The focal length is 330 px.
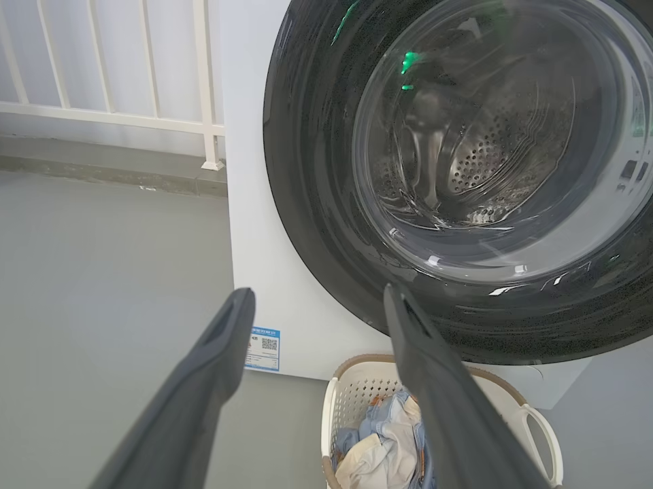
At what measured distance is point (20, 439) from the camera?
476 millimetres

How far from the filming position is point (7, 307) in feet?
2.244

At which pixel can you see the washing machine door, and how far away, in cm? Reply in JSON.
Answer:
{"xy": [317, 204], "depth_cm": 39.1}

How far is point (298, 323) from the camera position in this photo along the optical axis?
519 mm

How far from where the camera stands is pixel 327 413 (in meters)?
0.413

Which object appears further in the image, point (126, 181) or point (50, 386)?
point (126, 181)

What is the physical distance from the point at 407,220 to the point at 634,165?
0.839ft

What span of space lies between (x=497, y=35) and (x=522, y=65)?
0.138 feet

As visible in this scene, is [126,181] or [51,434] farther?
[126,181]

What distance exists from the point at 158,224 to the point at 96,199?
28.7cm

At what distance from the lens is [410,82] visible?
1.152 ft

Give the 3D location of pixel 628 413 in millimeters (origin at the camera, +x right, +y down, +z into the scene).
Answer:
(561, 315, 608)

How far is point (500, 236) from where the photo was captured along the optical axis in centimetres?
44.2

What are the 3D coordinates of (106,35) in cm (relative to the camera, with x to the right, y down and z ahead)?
(-69.7, -66.3, 103.1)

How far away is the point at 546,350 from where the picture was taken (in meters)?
0.404

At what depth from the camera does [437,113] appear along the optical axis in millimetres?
374

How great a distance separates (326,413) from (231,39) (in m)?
0.423
